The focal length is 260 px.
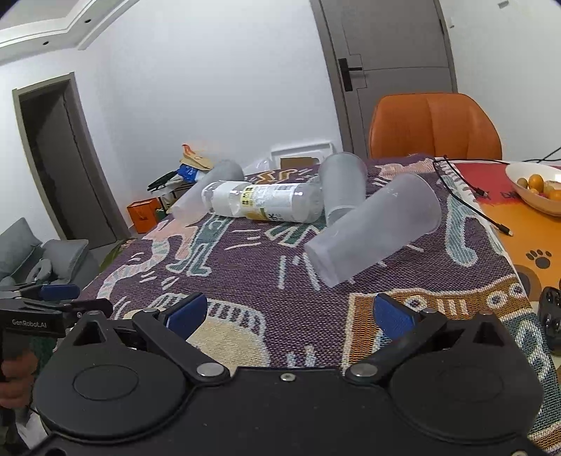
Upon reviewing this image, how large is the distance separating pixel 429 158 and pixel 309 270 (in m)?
0.425

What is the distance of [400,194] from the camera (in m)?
0.263

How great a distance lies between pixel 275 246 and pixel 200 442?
0.337m

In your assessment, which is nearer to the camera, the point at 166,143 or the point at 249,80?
the point at 249,80

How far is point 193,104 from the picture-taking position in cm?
177.4

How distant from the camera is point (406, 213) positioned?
256 millimetres

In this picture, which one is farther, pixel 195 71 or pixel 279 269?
pixel 195 71

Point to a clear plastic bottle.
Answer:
[263,201]

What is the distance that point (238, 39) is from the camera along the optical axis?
1441 mm

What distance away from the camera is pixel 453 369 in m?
0.049

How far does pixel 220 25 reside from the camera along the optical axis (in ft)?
4.588

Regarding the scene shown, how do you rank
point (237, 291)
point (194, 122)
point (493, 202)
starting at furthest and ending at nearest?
point (194, 122) → point (493, 202) → point (237, 291)

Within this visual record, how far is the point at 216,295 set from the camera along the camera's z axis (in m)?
0.304

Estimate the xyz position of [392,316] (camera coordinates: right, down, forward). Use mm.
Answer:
(47, 37, 106)

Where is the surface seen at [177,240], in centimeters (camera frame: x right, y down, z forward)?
(-20.5, 1.2, 45.7)

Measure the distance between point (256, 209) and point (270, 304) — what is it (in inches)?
7.23

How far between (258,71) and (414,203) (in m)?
1.729

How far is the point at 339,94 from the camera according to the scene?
4.933ft
